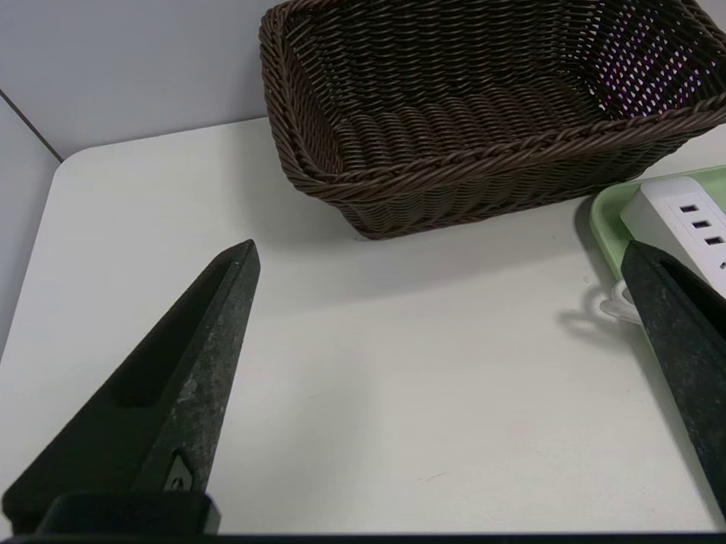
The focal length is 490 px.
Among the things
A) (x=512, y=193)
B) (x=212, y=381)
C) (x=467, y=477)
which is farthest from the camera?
(x=512, y=193)

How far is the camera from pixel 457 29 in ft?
1.285

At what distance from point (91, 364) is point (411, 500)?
23.3cm

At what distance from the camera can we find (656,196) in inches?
12.33

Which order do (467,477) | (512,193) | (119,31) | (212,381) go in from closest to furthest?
(212,381)
(467,477)
(512,193)
(119,31)

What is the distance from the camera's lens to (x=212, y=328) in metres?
0.092

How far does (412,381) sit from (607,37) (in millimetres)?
325

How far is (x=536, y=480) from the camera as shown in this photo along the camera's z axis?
26.6cm

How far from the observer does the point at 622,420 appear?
10.87 inches

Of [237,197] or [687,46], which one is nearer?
[687,46]

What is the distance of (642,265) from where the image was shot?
0.353 feet

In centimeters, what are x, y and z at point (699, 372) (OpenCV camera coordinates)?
(6.2, 1.9, 8.5)

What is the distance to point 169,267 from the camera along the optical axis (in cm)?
38.1

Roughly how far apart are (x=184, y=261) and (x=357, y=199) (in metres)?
0.175

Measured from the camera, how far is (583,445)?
272mm

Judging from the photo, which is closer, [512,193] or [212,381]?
[212,381]

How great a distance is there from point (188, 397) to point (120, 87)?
1.383ft

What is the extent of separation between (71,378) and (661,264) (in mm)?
361

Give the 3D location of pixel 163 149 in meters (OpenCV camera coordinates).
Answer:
(-0.180, -0.111, 0.454)

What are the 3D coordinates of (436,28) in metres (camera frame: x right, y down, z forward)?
(0.060, -0.197, 0.388)

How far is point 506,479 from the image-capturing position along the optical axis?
26.8 centimetres

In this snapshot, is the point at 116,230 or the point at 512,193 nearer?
the point at 512,193

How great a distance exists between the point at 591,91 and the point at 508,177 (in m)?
0.182
